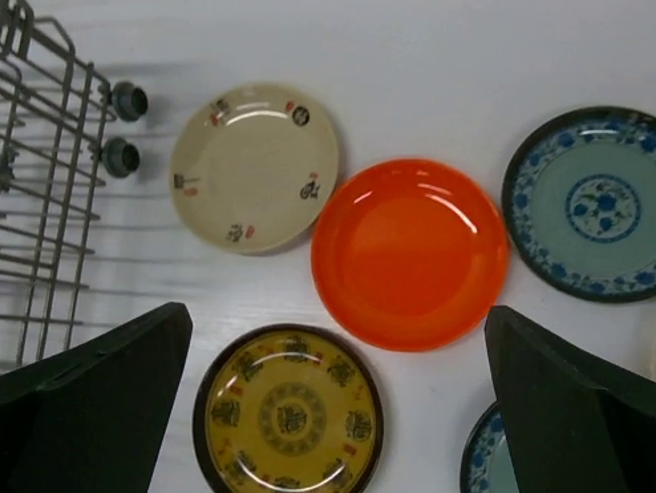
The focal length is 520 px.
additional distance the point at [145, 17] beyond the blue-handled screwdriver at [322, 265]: not visible
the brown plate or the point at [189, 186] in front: the brown plate
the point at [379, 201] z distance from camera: 42.2 cm
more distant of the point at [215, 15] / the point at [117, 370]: the point at [215, 15]
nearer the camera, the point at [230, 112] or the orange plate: the orange plate
